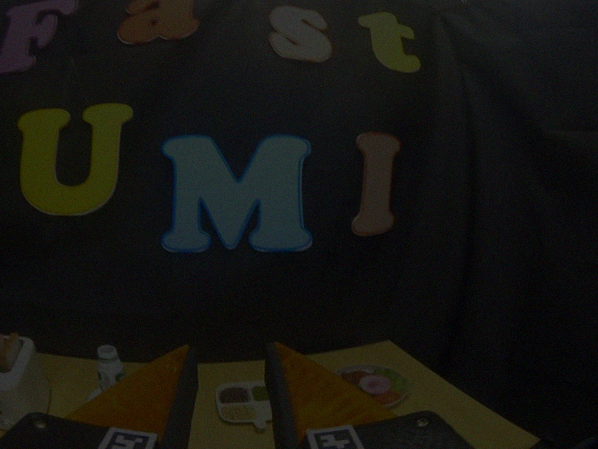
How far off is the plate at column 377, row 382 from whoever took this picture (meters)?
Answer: 0.710 metres
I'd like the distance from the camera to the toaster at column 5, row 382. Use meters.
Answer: 0.284 metres
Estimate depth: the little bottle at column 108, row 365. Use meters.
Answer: 0.443 metres
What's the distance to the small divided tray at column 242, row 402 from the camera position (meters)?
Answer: 0.602 metres
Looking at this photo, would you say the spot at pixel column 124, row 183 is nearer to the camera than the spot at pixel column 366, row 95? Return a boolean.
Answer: true
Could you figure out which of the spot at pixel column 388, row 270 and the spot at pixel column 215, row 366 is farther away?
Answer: the spot at pixel column 388, row 270
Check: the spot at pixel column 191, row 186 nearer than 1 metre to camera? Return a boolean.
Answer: true
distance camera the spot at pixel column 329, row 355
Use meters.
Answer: 0.901 metres
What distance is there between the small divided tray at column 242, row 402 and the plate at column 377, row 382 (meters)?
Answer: 0.332 metres
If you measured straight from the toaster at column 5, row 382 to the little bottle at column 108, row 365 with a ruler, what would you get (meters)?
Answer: 0.194 metres
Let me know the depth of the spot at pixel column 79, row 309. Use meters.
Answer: 0.627 metres
